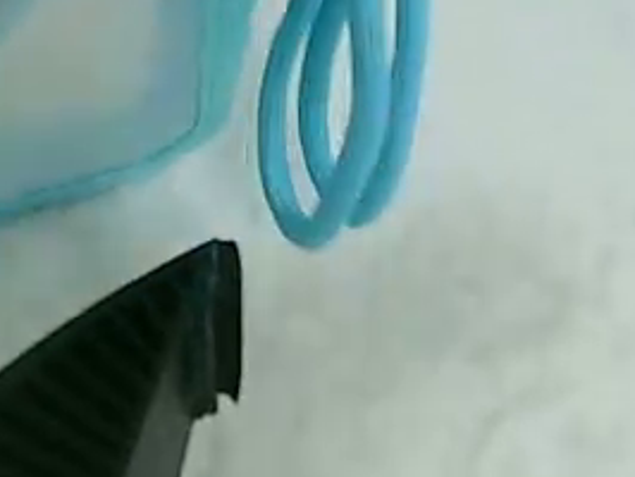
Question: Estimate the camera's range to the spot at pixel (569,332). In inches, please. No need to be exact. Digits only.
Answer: 9

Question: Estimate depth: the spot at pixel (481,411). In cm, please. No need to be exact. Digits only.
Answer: 22

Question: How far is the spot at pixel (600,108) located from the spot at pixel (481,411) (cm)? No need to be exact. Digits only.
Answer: 9

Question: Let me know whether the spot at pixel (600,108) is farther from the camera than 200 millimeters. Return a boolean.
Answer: True

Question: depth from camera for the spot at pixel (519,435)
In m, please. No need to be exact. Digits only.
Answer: 0.22

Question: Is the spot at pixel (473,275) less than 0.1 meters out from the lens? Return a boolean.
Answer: False

